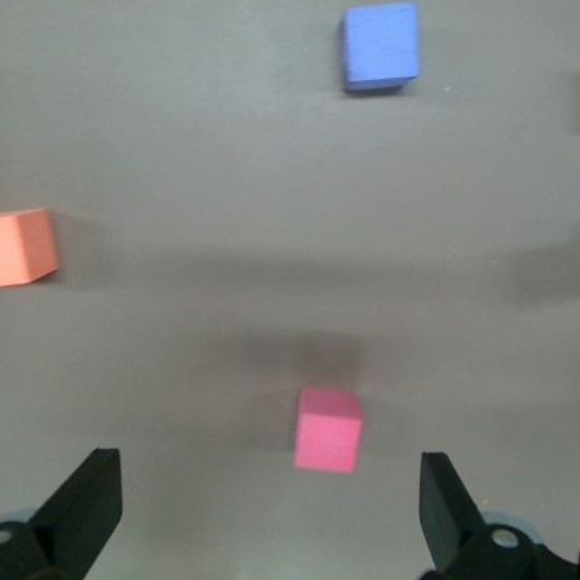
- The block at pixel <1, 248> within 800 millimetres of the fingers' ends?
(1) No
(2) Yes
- 2
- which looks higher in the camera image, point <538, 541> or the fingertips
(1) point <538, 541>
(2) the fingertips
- 2
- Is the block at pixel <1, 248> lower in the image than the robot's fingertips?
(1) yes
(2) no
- 2
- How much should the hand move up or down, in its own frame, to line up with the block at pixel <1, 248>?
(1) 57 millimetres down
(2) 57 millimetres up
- 2
